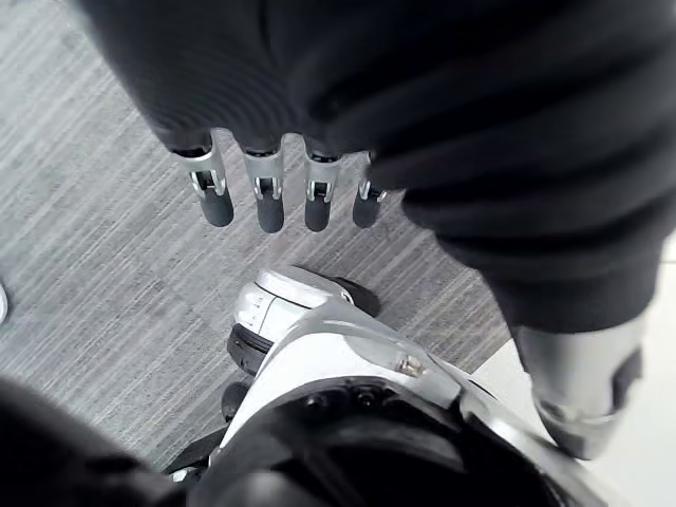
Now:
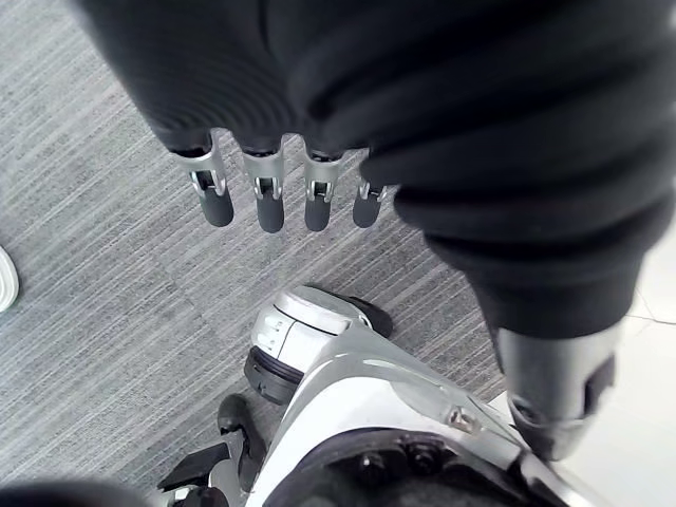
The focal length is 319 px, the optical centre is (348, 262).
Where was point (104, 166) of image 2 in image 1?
[73, 171]
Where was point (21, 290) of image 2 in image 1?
[11, 306]
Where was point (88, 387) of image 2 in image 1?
[90, 392]
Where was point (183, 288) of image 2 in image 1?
[170, 285]
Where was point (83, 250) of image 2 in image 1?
[66, 259]
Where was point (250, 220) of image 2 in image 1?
hidden
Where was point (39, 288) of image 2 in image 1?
[28, 302]
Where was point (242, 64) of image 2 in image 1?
on the gripper
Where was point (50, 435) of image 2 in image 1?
hidden
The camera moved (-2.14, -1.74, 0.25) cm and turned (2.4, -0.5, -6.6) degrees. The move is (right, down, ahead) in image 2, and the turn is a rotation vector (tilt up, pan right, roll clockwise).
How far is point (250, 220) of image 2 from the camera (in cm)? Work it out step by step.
Match in image 1: hidden, so can't triangulate
Depth ≈ 54.0 cm
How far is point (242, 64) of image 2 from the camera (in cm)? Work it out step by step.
Match in image 1: it moves with the camera, so can't triangulate
Depth ≈ 6.3 cm
